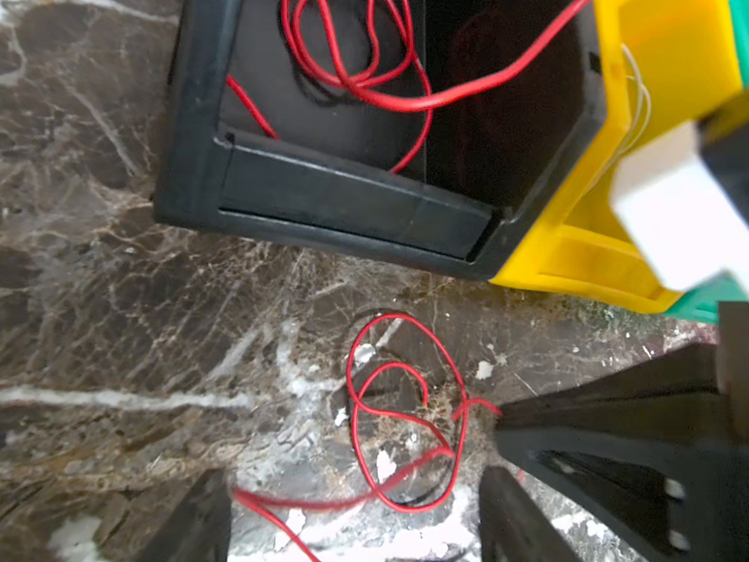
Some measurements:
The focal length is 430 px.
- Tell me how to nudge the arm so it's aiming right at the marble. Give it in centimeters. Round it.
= left 9, then up 1
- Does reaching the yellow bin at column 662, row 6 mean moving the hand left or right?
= right
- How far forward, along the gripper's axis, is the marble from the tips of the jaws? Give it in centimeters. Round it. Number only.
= 3
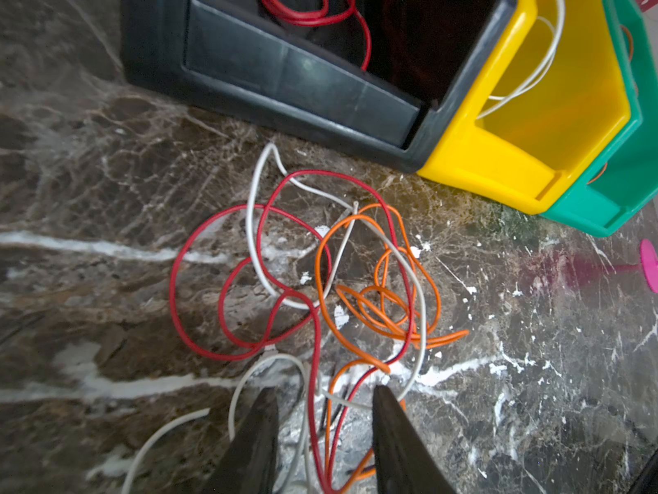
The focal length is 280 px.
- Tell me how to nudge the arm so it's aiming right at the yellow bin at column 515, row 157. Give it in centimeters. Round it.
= right 11, then up 6
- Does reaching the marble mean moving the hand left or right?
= left
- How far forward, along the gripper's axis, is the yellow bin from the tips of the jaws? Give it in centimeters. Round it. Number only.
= 10
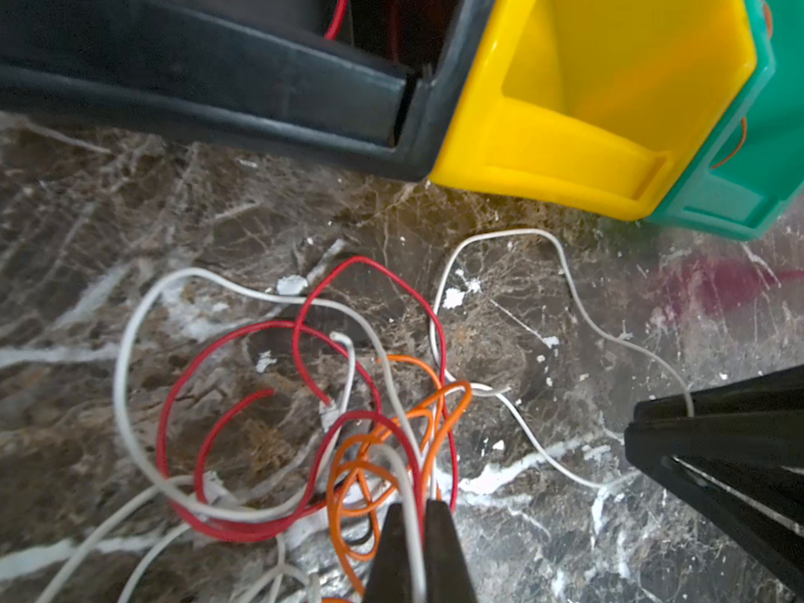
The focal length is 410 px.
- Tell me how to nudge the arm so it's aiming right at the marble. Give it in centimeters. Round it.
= left 10, then up 6
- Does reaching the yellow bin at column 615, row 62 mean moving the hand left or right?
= right
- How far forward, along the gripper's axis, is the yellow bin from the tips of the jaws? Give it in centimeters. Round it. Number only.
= 16
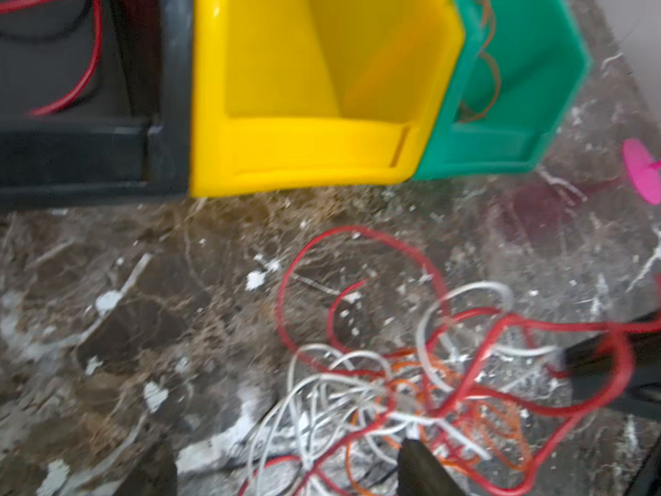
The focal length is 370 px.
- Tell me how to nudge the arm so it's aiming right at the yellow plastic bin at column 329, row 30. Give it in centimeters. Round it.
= right 3, then up 10
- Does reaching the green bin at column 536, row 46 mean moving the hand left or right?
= right
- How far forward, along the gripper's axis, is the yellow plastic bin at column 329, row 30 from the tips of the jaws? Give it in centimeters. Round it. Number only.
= 20
